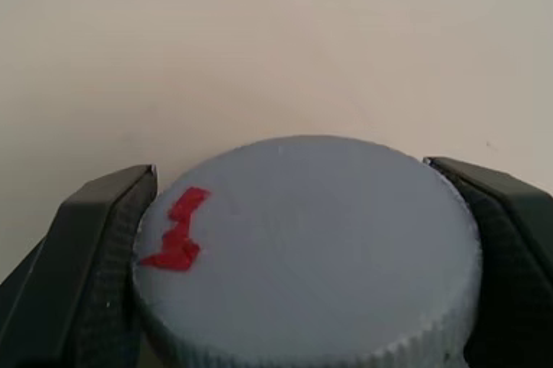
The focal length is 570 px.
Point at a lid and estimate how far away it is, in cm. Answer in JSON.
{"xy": [306, 267], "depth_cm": 7.3}
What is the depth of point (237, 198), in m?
0.083
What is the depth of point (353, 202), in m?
0.081
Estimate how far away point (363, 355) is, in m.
0.063
